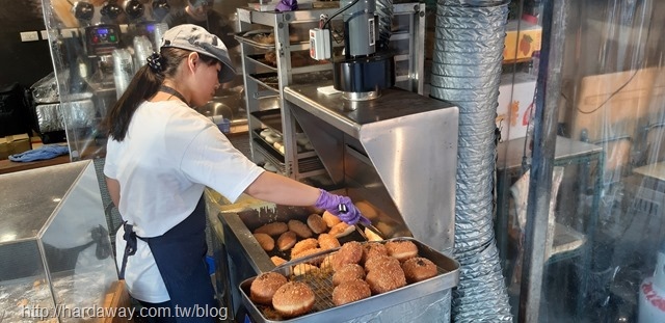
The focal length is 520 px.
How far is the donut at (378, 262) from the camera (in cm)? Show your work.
Edge pixels: (364, 267), (397, 259)
Actual size ≈ 10.3 cm
Apparent size = √((397 - 364)² + (267 - 259)²) = 34 px
Distance from the camera = focal length × actual size / apparent size = 520 × 10.3 / 34 = 157.5 cm
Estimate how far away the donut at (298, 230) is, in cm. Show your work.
Edge pixels: (288, 221), (312, 236)
Actual size ≈ 11.5 cm
Apparent size = √((312 - 288)² + (236 - 221)²) = 28 px
Distance from the camera = focal length × actual size / apparent size = 520 × 11.5 / 28 = 213.6 cm
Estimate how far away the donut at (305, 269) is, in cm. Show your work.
Edge pixels: (293, 274), (318, 268)
Actual size ≈ 8.2 cm
Apparent size = √((318 - 293)² + (274 - 268)²) = 26 px
Distance from the camera = focal length × actual size / apparent size = 520 × 8.2 / 26 = 164.0 cm
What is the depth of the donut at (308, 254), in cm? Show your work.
Edge pixels: (294, 257), (320, 260)
Actual size ≈ 9.5 cm
Apparent size = √((320 - 294)² + (260 - 257)²) = 26 px
Distance from the camera = focal length × actual size / apparent size = 520 × 9.5 / 26 = 190.0 cm
